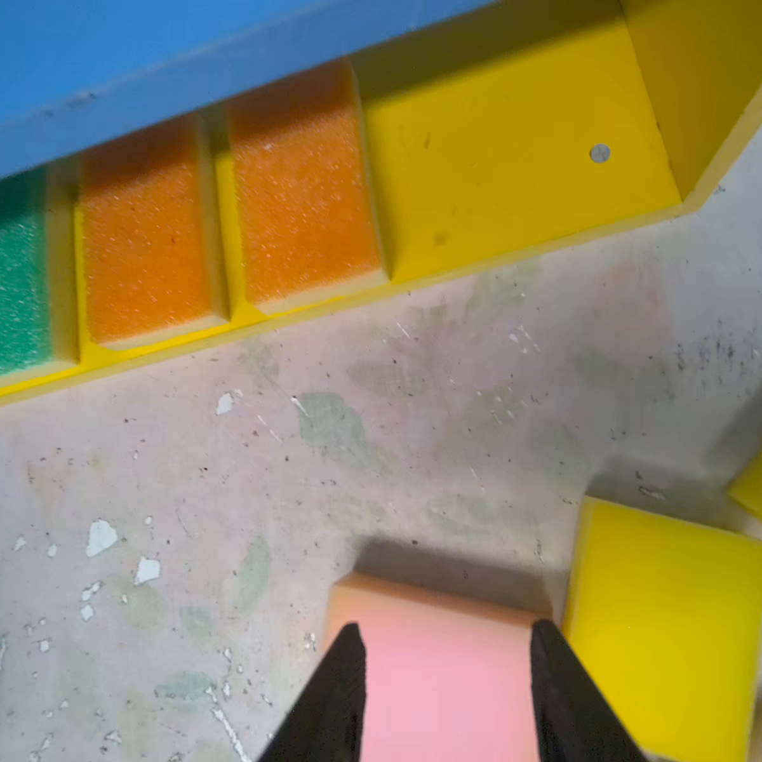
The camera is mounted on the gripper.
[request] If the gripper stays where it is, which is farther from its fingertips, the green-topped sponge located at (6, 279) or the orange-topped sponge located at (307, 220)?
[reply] The green-topped sponge
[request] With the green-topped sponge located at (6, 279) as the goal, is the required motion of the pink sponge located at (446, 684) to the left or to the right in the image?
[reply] Left
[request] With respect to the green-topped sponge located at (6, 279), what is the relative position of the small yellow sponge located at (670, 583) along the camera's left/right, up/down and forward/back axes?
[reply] Right: 0.333 metres, down: 0.132 metres, back: 0.064 metres
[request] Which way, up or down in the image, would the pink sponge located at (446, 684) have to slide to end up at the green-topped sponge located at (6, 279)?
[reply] Up
